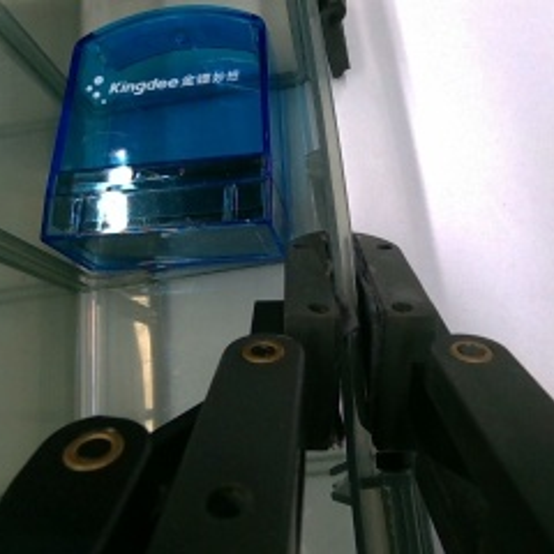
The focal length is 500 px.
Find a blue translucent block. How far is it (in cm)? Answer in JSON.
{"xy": [162, 195], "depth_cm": 10.5}
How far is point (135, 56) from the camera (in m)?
0.116
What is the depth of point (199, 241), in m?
0.108
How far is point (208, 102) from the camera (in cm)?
10.9
